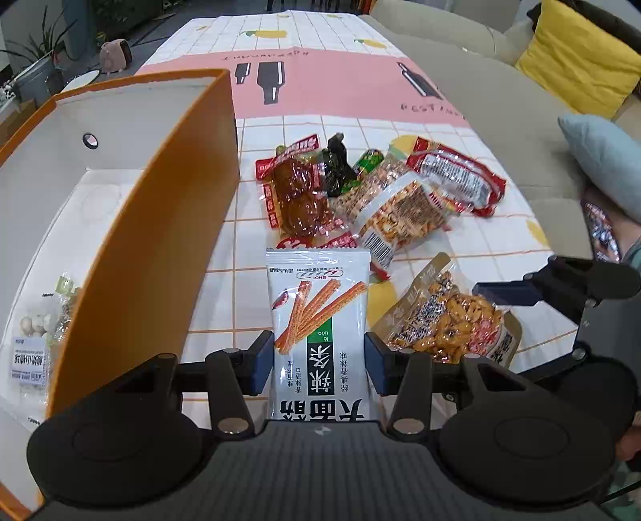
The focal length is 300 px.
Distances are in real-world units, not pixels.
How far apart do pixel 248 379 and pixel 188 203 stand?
12.4 centimetres

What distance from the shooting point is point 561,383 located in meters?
0.094

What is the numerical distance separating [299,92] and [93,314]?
0.410 meters

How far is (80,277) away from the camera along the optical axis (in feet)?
0.684

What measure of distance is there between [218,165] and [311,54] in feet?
1.432

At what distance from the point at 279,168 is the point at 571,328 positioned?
0.341m

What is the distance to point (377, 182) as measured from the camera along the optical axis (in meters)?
0.222

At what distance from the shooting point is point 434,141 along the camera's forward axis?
0.330 metres

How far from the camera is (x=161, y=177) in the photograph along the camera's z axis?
133mm

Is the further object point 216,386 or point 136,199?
point 136,199

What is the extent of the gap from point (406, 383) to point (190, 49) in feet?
2.430

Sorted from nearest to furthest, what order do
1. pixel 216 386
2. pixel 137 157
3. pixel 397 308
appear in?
1. pixel 216 386
2. pixel 397 308
3. pixel 137 157

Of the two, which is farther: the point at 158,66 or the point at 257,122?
the point at 158,66

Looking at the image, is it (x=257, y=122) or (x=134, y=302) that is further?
(x=257, y=122)

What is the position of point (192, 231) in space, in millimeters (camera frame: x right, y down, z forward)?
(-87, -24, 189)

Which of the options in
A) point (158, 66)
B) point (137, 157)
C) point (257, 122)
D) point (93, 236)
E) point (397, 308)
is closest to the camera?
point (397, 308)

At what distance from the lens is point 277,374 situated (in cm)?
14.4

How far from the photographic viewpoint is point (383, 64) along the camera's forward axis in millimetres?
487

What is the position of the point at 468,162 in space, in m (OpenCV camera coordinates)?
(0.168, -0.120, 0.299)

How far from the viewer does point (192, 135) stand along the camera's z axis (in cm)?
15.7

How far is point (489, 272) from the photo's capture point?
254 millimetres

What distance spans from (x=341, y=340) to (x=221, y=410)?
0.296 feet

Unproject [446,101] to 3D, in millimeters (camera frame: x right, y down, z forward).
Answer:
(212, -280, 420)
